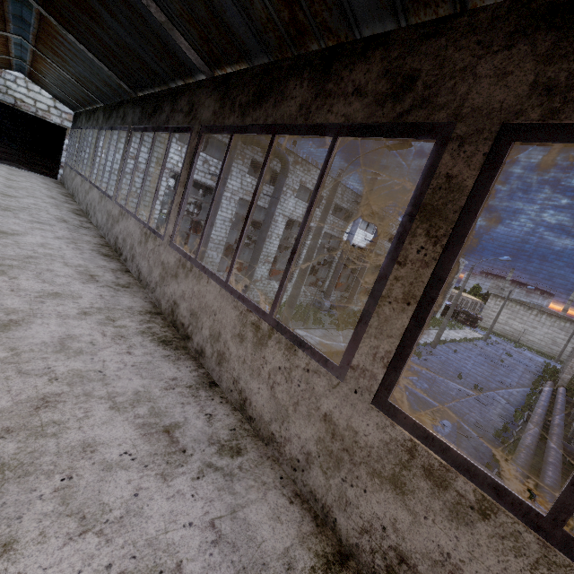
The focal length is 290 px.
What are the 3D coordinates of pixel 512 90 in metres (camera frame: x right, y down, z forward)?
(1.02, -0.89, 1.30)

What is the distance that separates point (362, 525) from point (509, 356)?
50192mm

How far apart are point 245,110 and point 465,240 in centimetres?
245

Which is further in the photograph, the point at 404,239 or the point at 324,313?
the point at 324,313

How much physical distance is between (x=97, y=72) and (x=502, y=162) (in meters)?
7.42

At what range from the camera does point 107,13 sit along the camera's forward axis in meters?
3.51

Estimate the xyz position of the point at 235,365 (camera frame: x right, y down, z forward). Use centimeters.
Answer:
(-45, 68, 250)

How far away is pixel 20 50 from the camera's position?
300 inches

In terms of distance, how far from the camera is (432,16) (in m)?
1.60

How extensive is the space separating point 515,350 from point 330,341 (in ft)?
152

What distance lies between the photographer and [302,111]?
2250mm

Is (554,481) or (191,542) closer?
(191,542)

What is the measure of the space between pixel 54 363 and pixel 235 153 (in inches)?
626

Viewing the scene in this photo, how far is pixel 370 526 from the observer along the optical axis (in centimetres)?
153

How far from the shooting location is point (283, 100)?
2.43 metres

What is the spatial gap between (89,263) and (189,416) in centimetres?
353

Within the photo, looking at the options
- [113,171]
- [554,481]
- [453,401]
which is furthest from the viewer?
[453,401]

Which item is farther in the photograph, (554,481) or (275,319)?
(554,481)

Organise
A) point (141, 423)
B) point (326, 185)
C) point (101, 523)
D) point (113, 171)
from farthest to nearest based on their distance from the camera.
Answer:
1. point (326, 185)
2. point (113, 171)
3. point (141, 423)
4. point (101, 523)

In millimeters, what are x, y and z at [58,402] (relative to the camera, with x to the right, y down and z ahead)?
(-1494, 754, 1879)

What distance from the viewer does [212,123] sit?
10.8ft

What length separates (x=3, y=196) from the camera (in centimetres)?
649

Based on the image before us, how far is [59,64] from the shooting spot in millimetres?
6680
